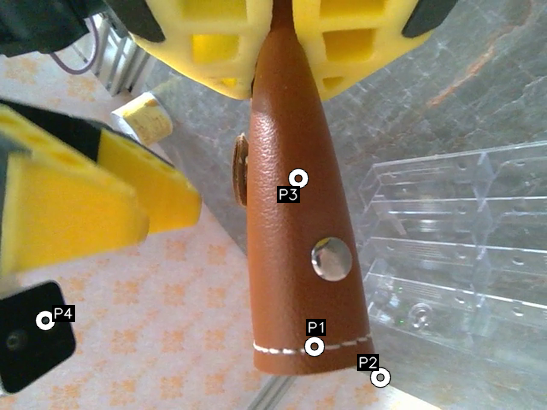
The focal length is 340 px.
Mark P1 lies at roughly 2 inches from the camera.
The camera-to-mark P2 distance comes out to 26 inches.
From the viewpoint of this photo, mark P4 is 6 inches away.
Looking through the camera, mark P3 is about 2 inches away.
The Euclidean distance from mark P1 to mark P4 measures 7 inches.
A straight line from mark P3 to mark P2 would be 29 inches long.
